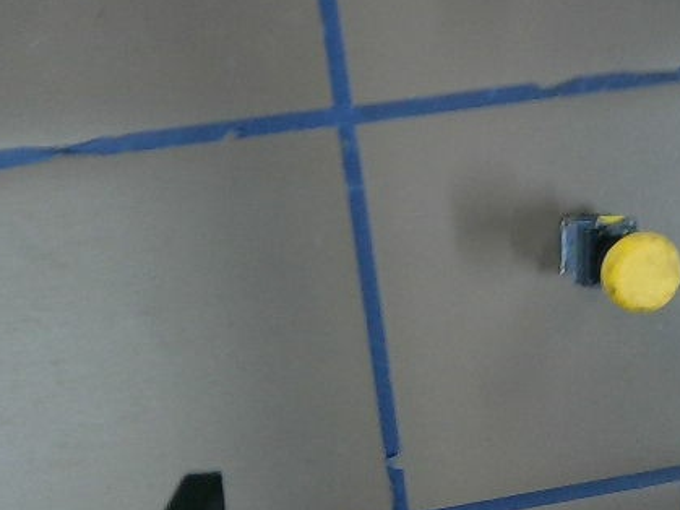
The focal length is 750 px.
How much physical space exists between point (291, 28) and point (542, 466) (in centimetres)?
29.0

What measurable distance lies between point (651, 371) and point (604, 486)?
7.6 centimetres

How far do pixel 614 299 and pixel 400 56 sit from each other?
0.166 metres

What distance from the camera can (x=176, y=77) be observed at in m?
0.394

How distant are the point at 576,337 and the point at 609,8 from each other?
185 millimetres

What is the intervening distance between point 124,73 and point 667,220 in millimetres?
308

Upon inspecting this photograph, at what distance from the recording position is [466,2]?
389 mm

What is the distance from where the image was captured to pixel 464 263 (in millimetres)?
420

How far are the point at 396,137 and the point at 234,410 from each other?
0.177m

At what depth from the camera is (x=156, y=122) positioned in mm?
398

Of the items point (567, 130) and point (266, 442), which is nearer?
point (567, 130)

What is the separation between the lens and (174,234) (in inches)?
16.19

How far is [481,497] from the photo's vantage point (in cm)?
45.1

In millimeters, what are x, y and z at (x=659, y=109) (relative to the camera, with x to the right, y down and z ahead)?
(177, -80, 405)

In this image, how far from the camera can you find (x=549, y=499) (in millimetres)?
453

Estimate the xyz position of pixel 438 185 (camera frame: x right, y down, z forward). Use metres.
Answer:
(0.054, -0.038, 0.410)

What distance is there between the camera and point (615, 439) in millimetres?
446

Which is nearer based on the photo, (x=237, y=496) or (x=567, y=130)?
(x=567, y=130)

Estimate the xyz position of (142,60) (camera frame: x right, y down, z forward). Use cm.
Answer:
(-10.2, -10.0, 39.1)

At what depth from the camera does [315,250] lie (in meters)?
0.416

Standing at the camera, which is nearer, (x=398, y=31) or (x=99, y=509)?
(x=398, y=31)
